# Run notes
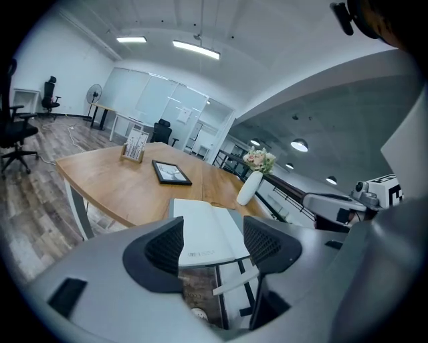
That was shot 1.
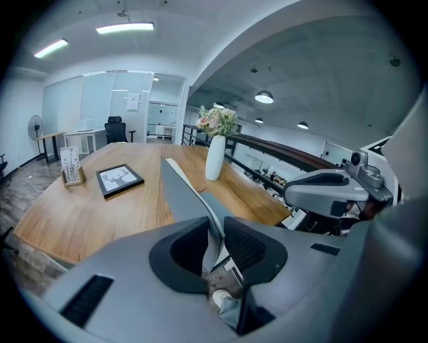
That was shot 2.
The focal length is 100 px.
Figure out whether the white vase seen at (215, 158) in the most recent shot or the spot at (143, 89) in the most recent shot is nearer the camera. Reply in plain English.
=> Comparing the spot at (143, 89) in the most recent shot and the white vase seen at (215, 158) in the most recent shot, the smaller distance from the camera belongs to the white vase seen at (215, 158) in the most recent shot.
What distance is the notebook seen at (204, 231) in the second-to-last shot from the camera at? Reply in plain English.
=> Looking through the camera, the notebook seen at (204, 231) in the second-to-last shot is about 24.0 centimetres away.
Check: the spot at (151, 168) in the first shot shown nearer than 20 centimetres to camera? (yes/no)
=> No.
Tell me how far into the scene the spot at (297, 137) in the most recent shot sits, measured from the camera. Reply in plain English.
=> Seen from the camera, the spot at (297, 137) in the most recent shot lies at a depth of 419.1 centimetres.
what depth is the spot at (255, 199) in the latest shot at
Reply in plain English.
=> From the lens, the spot at (255, 199) in the latest shot is about 39.7 centimetres away.
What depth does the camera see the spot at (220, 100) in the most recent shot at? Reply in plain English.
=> Seen from the camera, the spot at (220, 100) in the most recent shot lies at a depth of 496.7 centimetres.
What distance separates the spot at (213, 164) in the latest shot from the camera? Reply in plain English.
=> The distance from the camera to the spot at (213, 164) in the latest shot is 43.6 centimetres.
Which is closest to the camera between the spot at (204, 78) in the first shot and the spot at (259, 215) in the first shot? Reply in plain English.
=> Of the spot at (204, 78) in the first shot and the spot at (259, 215) in the first shot, nearest the camera position is the spot at (259, 215) in the first shot.
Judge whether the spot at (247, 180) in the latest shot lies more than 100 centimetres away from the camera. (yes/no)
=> No.
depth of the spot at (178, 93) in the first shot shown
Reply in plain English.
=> From the look of it, the spot at (178, 93) in the first shot shown is 280.3 centimetres from the camera.
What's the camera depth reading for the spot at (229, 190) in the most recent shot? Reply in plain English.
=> Looking through the camera, the spot at (229, 190) in the most recent shot is about 42.4 centimetres away.
